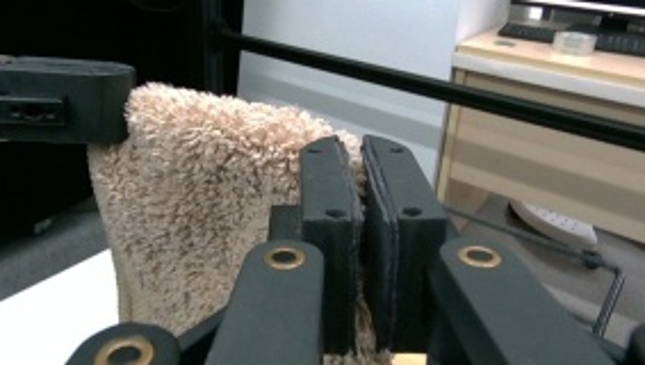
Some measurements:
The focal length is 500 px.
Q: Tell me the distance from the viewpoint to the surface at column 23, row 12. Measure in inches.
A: I'd estimate 48.7 in.
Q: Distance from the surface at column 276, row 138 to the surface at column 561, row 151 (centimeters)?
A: Just about 136.7 cm.
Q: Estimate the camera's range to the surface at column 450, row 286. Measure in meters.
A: Estimated at 0.069 m.
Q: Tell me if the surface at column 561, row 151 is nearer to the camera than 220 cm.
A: yes
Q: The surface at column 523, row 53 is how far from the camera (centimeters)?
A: The camera is 131.2 cm from the surface at column 523, row 53.
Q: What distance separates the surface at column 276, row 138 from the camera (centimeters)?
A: Depth: 14.3 cm.
